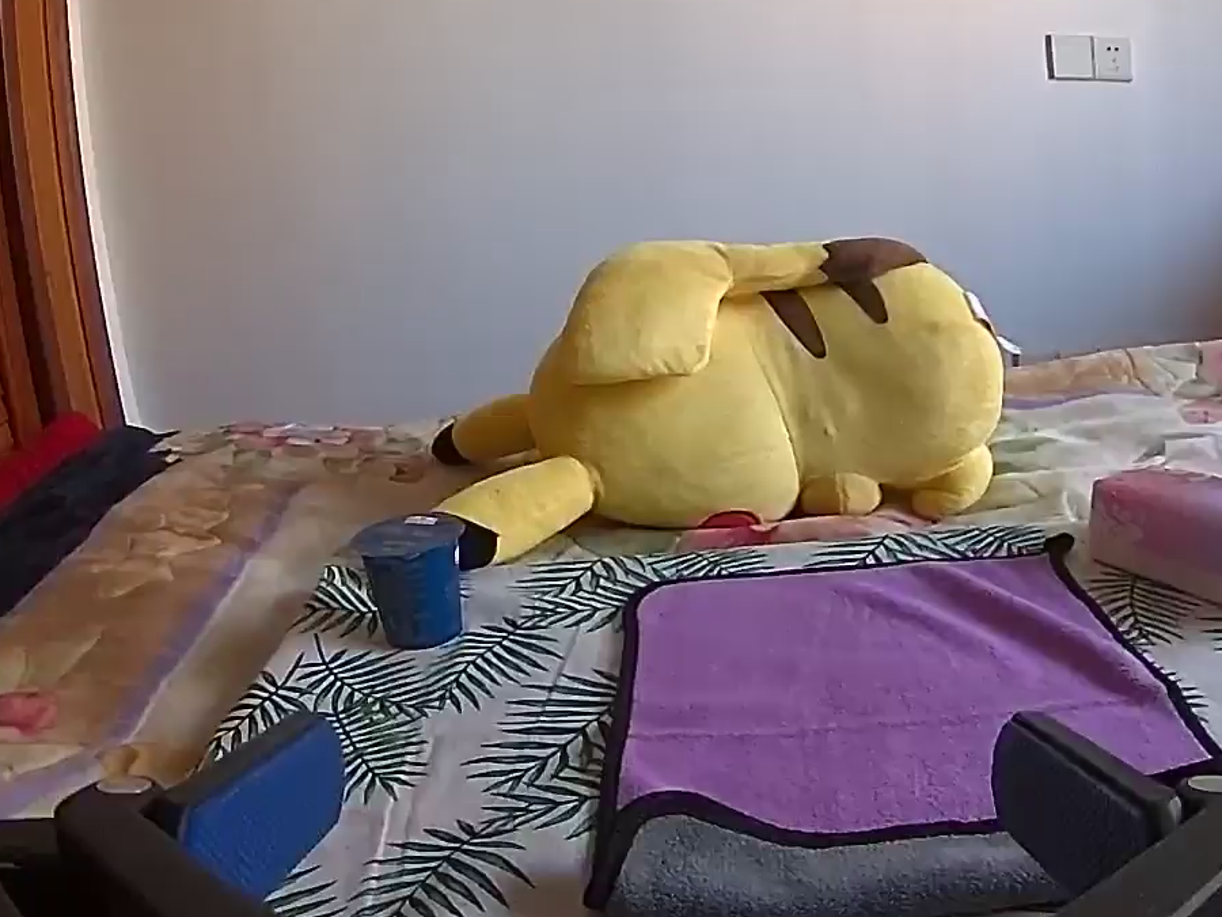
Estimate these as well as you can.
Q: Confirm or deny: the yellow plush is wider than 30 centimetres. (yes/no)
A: no
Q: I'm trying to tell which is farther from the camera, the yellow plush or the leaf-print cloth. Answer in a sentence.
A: The yellow plush is deeper.
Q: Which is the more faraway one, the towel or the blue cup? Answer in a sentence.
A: That would be the blue cup.
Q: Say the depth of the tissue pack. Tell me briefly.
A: Estimated at 55.1 centimetres.
